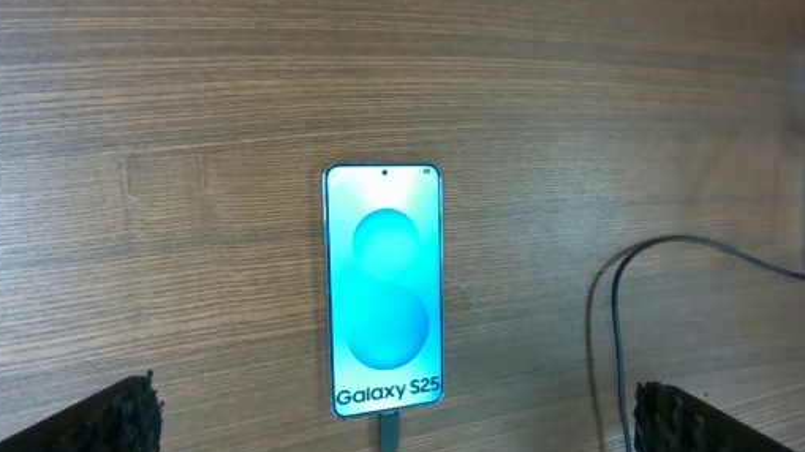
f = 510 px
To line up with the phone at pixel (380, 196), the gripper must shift left.
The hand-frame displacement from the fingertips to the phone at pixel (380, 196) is 0.015 m left, 0.042 m down and 0.202 m forward.
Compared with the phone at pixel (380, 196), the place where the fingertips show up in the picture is lower.
